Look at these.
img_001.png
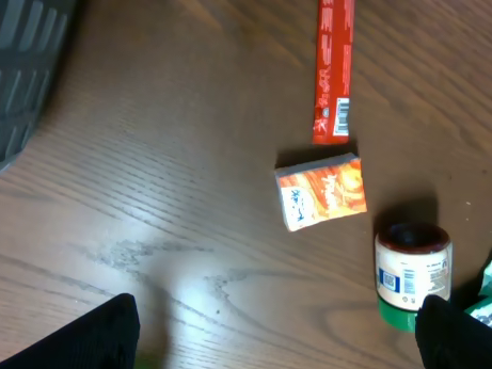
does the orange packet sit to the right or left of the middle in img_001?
Right
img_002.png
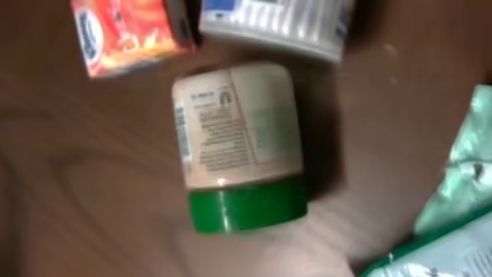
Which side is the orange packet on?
Left
